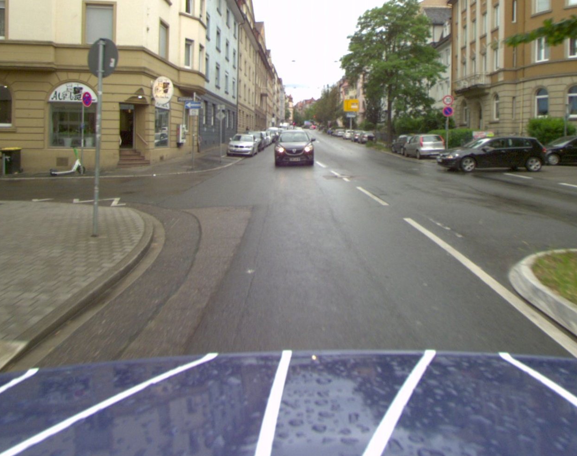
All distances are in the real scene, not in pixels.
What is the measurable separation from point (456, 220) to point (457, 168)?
9.62 m

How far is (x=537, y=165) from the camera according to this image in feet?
54.6

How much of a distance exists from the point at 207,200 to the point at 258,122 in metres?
56.7

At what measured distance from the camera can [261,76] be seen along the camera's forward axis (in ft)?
220

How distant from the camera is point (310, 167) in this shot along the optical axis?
18.8 meters

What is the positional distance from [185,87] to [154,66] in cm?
430

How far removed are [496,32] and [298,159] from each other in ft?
68.3

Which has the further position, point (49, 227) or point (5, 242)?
point (49, 227)

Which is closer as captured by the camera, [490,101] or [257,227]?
[257,227]

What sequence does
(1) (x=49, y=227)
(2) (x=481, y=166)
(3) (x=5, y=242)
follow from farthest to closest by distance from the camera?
(2) (x=481, y=166), (1) (x=49, y=227), (3) (x=5, y=242)

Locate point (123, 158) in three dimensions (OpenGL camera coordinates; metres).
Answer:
(-7.41, 3.14, -18.68)

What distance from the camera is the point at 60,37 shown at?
16810 millimetres

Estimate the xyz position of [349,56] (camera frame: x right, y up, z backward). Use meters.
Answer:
(4.98, 14.00, -32.67)

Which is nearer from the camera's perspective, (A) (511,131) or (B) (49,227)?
(B) (49,227)

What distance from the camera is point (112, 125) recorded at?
17.9 metres

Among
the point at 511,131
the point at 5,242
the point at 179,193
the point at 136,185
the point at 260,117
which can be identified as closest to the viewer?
the point at 5,242

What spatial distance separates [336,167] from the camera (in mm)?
19109

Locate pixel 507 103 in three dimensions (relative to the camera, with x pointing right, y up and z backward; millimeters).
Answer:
(15229, 8641, -28365)

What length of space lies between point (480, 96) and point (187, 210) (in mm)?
29981

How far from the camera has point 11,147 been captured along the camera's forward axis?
57.7 feet

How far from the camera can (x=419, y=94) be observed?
1297 inches

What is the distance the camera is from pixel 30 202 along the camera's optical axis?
11.5 m

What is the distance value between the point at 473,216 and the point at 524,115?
2359 cm
